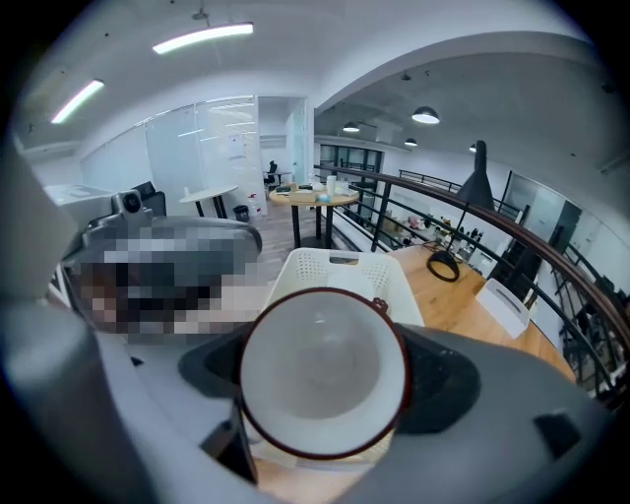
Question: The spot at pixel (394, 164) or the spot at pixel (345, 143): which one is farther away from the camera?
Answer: spot at pixel (394, 164)

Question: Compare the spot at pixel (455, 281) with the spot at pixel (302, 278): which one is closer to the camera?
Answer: spot at pixel (302, 278)

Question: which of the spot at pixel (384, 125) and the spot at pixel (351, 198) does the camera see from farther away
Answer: spot at pixel (384, 125)

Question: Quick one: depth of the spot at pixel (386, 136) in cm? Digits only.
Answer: 435

